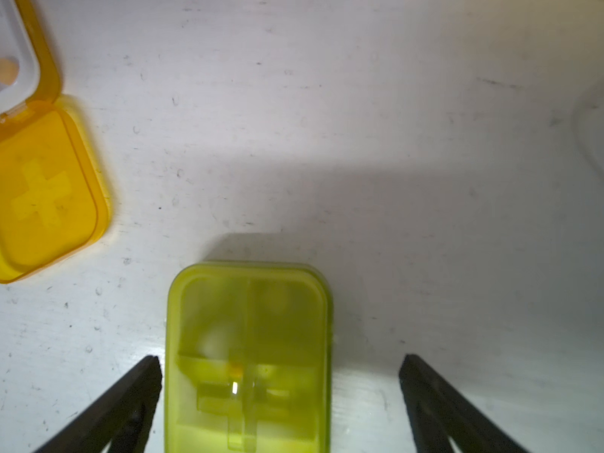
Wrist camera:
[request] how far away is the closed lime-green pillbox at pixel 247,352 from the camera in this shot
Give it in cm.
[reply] Approximately 10.6 centimeters
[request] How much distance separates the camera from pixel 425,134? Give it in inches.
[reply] Approximately 4.7 inches
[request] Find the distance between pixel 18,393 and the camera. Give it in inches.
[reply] Approximately 4.9 inches
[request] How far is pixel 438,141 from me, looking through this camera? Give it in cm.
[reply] Approximately 12.0 centimeters
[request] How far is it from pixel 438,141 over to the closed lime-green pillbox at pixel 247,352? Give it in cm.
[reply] Approximately 12.0 centimeters
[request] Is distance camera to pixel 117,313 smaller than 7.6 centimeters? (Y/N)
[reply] N
